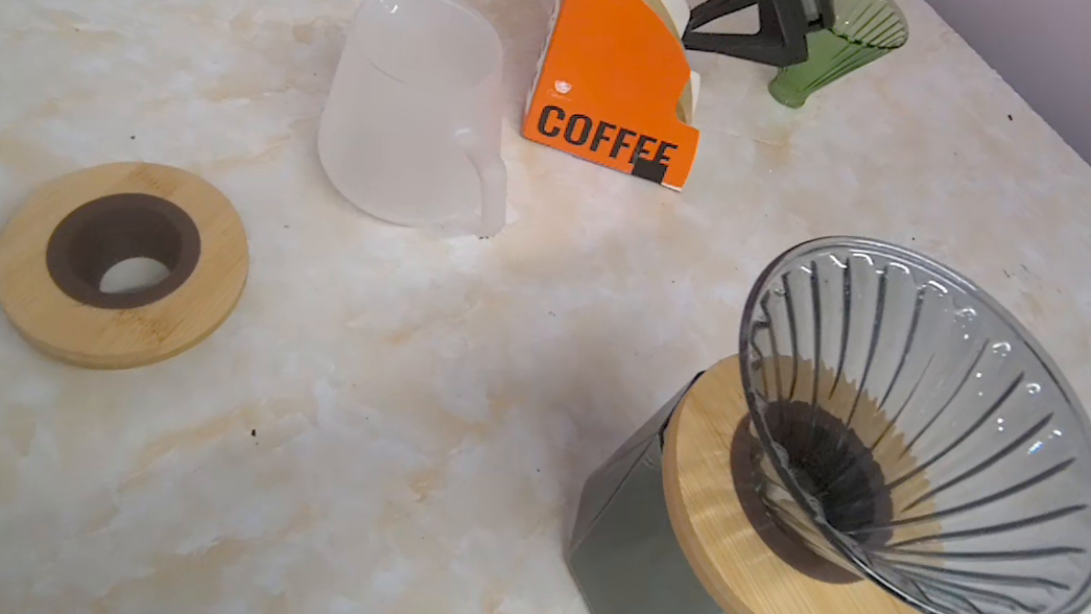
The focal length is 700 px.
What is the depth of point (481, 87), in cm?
34.0
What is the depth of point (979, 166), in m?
0.58
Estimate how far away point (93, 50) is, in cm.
40.1
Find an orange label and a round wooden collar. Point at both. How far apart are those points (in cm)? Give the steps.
Orange label: at (608, 108), depth ~ 42.7 cm
Round wooden collar: at (113, 212), depth ~ 31.9 cm
Difference in the image plane ~ 25.0 cm
Depth difference = 42.7 - 31.9 = 10.8 cm
Straight-line distance = sqrt(difference in the image plane**2 + depth difference**2) = sqrt(25.0**2 + 10.8**2) = 27.2 cm
